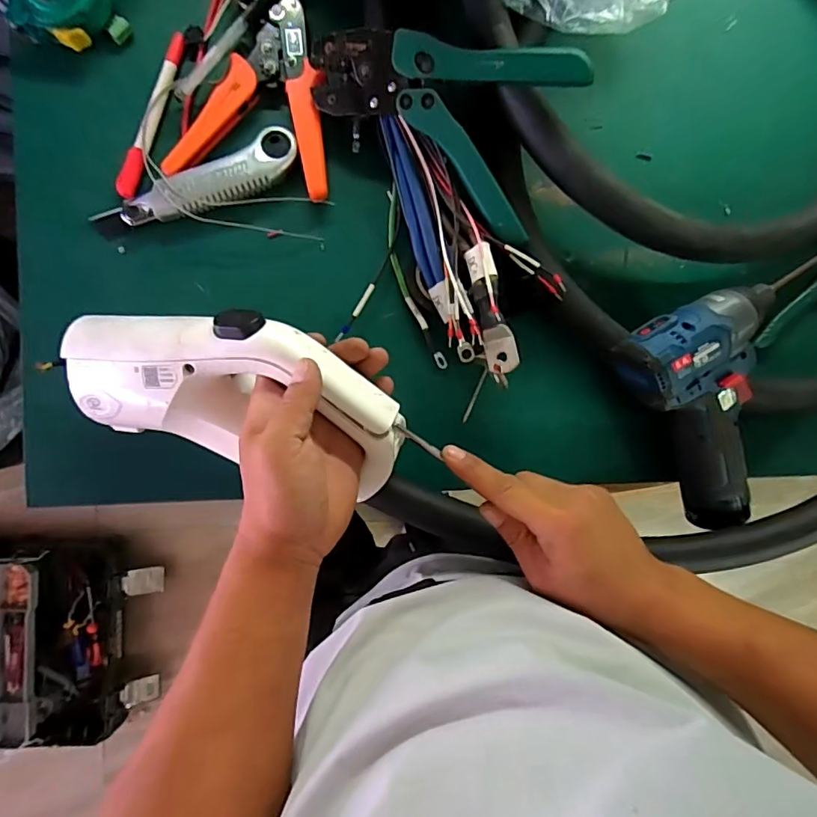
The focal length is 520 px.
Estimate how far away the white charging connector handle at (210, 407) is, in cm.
34.2
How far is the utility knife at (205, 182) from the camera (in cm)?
42.3
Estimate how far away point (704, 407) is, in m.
0.380
